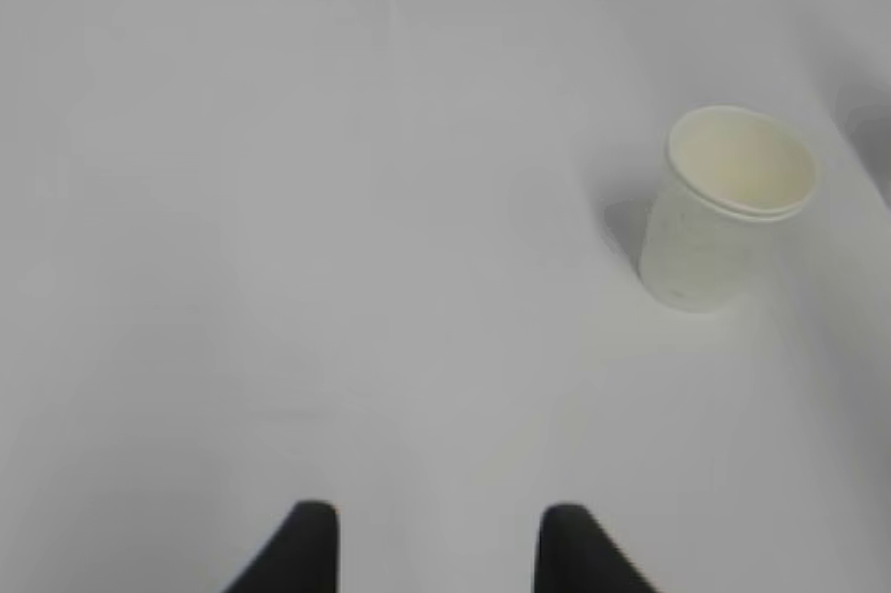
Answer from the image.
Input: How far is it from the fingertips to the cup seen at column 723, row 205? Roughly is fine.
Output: 303 mm
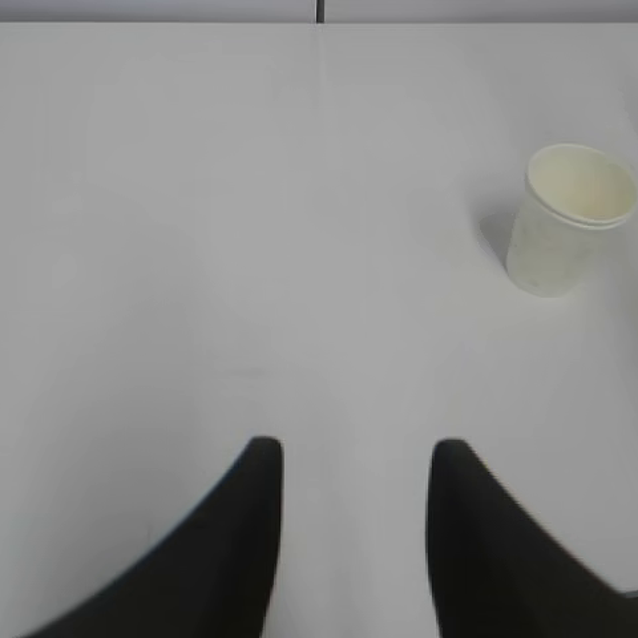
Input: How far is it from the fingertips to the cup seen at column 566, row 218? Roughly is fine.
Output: 301 mm
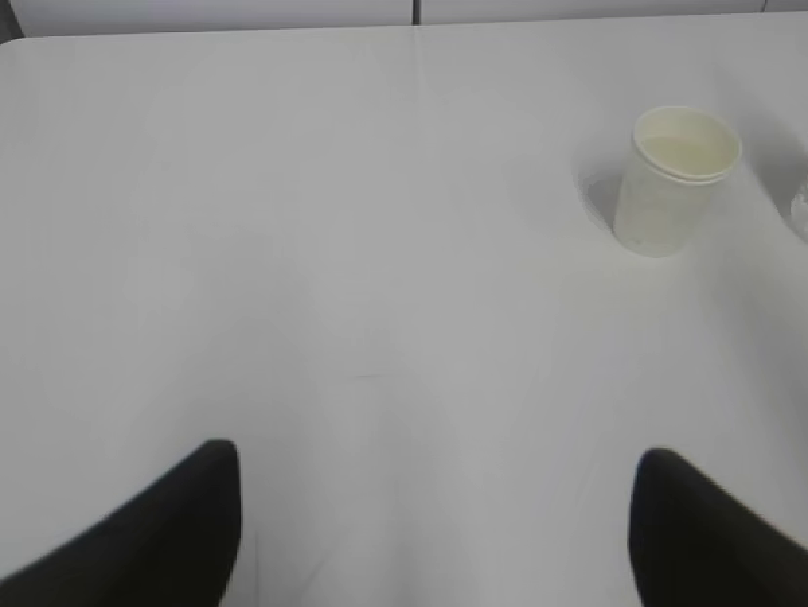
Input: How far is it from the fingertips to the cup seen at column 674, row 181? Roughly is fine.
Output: 358 mm
